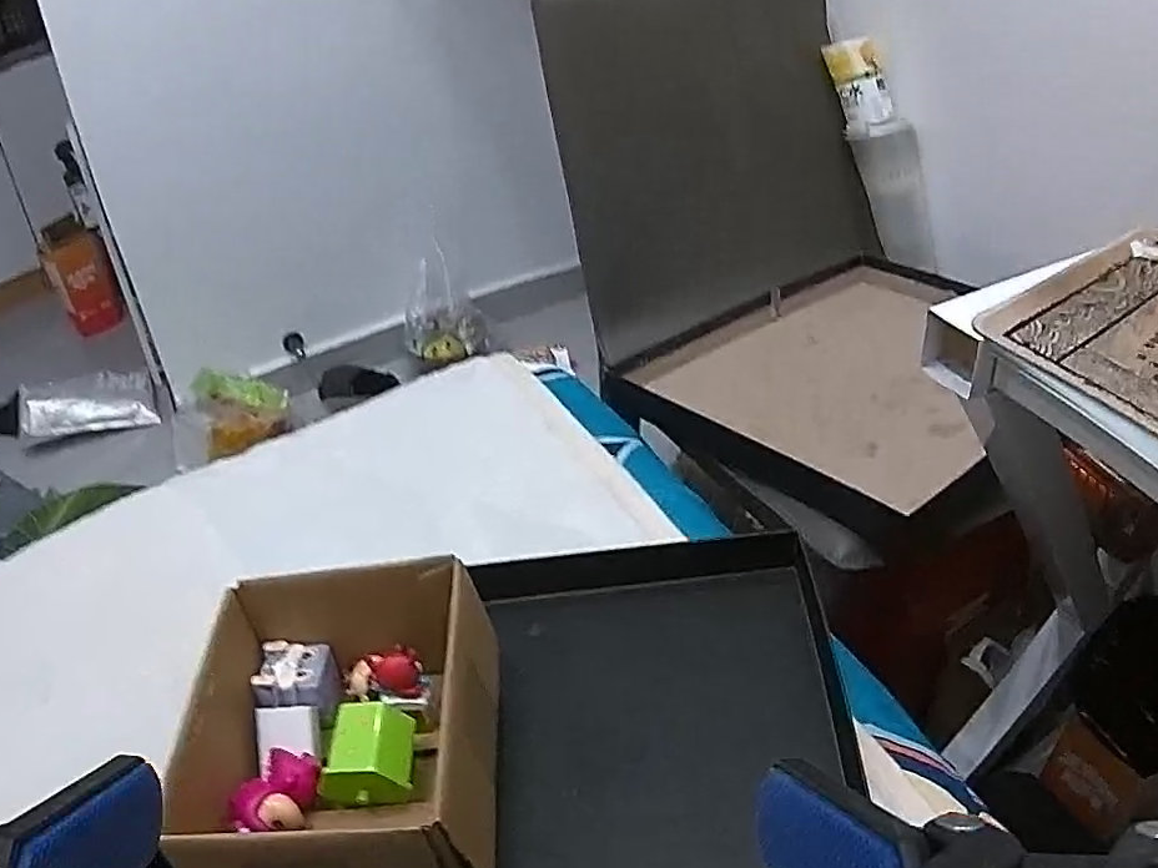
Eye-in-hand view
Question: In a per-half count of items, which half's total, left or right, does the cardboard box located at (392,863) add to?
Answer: left

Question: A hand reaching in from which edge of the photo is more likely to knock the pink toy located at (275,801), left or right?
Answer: left

